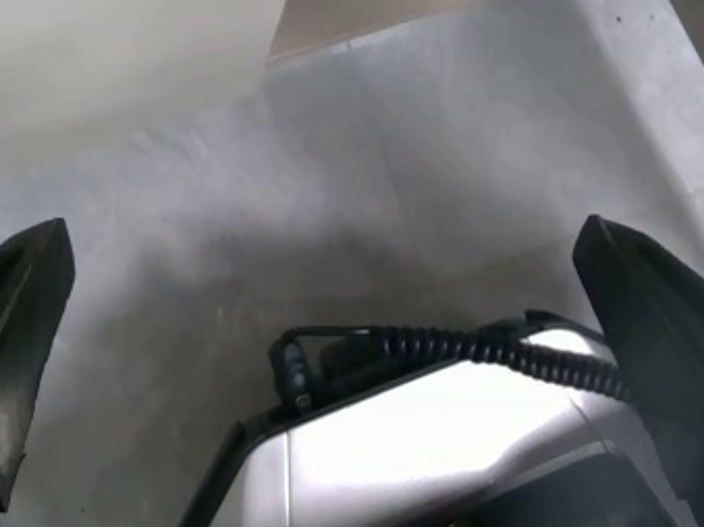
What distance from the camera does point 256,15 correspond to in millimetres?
400

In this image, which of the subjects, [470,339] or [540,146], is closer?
[470,339]

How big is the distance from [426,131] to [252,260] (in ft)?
0.710

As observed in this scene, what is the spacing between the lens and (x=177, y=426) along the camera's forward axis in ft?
2.104

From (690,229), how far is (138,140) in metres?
0.590

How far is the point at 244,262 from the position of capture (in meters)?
0.650

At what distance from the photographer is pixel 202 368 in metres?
0.645

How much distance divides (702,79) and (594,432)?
47.1cm

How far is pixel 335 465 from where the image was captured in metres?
0.444

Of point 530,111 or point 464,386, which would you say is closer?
point 464,386

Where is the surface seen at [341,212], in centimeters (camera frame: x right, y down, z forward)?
(-1.2, -5.0, 67.3)

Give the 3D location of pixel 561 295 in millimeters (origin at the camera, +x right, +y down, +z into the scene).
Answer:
(216, 34, 736)

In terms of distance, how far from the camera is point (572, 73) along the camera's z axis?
2.386 ft

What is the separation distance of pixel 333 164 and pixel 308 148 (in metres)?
0.029

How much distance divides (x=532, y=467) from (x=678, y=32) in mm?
520

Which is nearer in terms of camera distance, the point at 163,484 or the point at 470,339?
the point at 470,339

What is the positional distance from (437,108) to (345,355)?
0.327 m

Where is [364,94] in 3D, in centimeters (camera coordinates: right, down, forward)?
(1.0, -16.6, 67.3)

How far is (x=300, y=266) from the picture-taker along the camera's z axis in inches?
26.19

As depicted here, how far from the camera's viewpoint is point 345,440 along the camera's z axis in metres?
0.442

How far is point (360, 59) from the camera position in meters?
0.668
